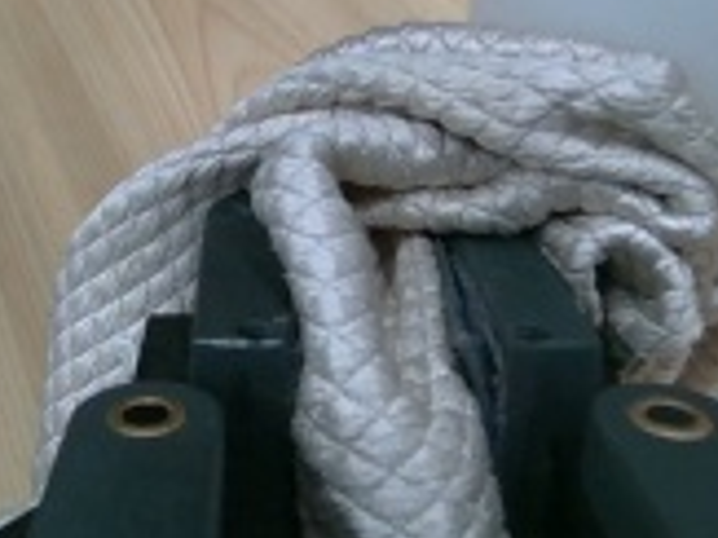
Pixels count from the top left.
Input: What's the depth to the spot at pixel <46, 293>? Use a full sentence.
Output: The estimated depth of the spot at pixel <46, 293> from the camera is 204 mm.
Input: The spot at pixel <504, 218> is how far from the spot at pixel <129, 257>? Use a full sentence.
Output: The straight-line distance between the spot at pixel <129, 257> and the spot at pixel <504, 218> is 38 mm.
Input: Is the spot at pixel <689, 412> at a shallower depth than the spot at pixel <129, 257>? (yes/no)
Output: Yes.
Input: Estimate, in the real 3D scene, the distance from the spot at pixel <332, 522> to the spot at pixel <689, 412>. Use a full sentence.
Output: The direct distance between the spot at pixel <332, 522> and the spot at pixel <689, 412> works out to 28 mm.
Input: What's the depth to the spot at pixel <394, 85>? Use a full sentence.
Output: From where the picture was taken, the spot at pixel <394, 85> is about 88 mm away.
